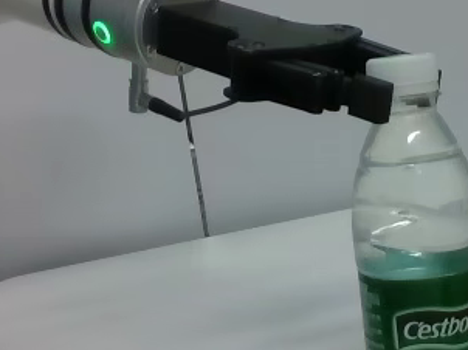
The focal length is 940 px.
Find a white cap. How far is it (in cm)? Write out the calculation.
Location: (412, 73)
Endpoints: (371, 77), (439, 72)
Size in pixels = sqrt((439 - 371)^2 + (77 - 72)^2) = 68 px
Physical size: about 3.0 cm
Distance = focal length * physical size / size in pixels = 940 * 3.0 / 68 = 41.5 cm
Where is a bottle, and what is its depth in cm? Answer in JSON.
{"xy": [417, 206], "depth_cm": 40.7}
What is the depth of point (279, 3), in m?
0.87
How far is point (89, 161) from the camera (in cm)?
84.9
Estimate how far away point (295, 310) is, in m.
0.63
